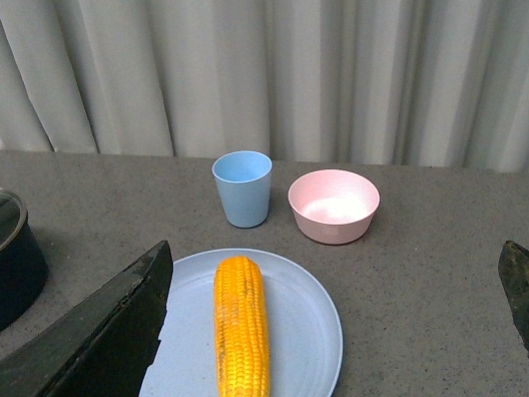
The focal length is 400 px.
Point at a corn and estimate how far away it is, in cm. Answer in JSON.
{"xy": [239, 297], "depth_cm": 36.7}
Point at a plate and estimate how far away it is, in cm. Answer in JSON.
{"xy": [307, 341], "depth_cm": 37.7}
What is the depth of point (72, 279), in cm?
46.7
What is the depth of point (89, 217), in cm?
56.3
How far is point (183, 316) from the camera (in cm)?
40.7
